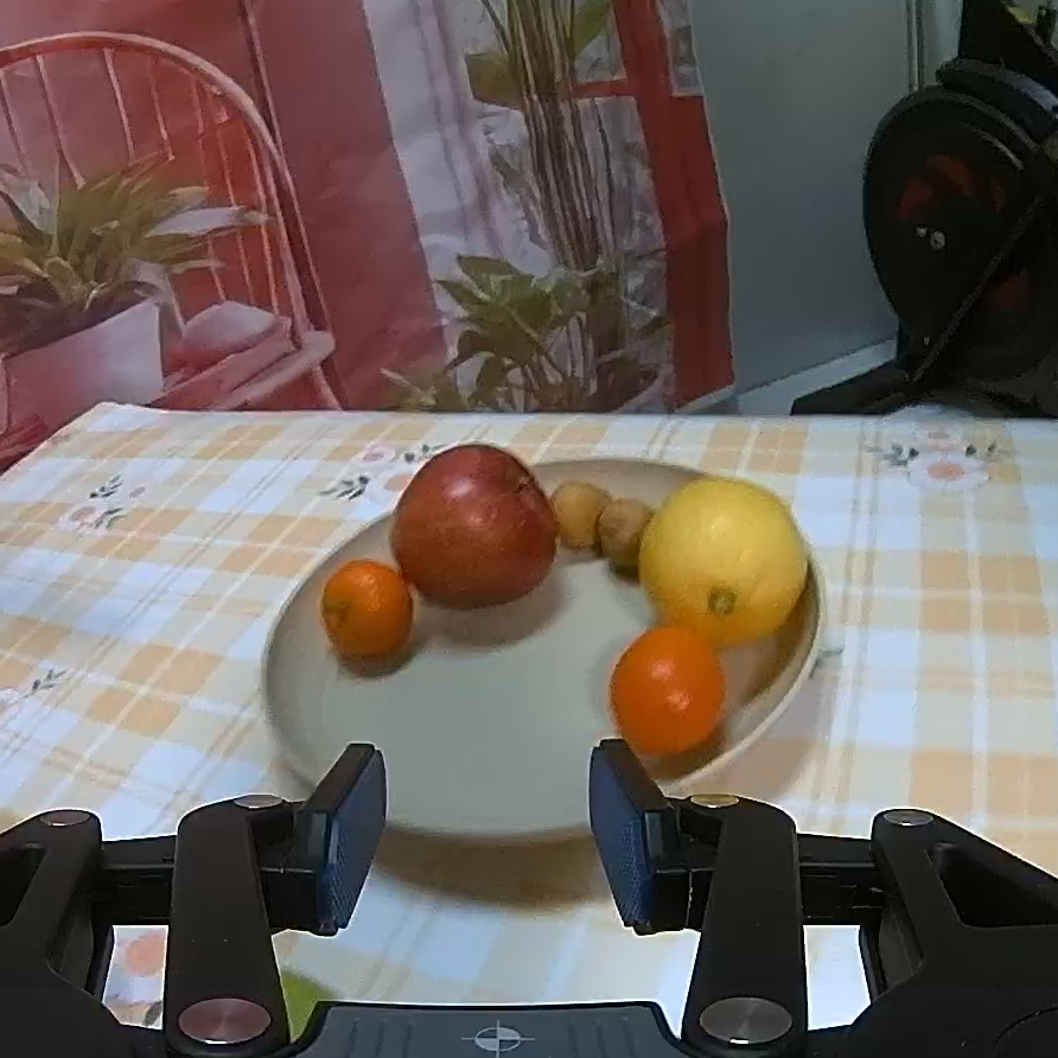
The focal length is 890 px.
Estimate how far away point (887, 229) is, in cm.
126.4
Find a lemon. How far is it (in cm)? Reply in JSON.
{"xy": [721, 552], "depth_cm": 26.7}
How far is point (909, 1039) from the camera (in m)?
0.051
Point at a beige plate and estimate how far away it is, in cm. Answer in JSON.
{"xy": [484, 718], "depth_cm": 29.9}
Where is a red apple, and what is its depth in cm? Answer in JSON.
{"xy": [471, 535], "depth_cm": 31.1}
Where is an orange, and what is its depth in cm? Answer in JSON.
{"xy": [669, 680], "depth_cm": 25.2}
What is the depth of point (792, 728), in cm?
26.8
